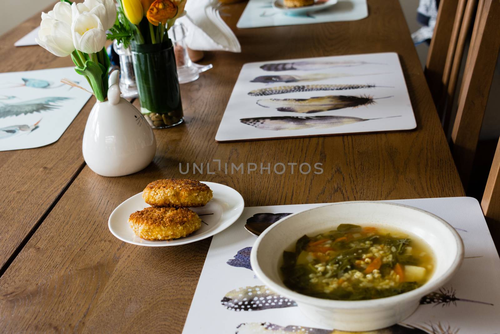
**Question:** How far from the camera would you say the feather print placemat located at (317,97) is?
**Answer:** 1349 millimeters

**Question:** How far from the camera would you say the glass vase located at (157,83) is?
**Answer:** 1252 millimeters

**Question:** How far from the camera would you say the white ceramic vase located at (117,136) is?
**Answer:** 1132 millimeters

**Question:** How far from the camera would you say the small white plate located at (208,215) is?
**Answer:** 1014 millimeters

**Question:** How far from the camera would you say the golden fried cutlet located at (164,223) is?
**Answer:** 957 millimeters

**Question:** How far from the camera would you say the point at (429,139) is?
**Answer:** 1169 millimeters

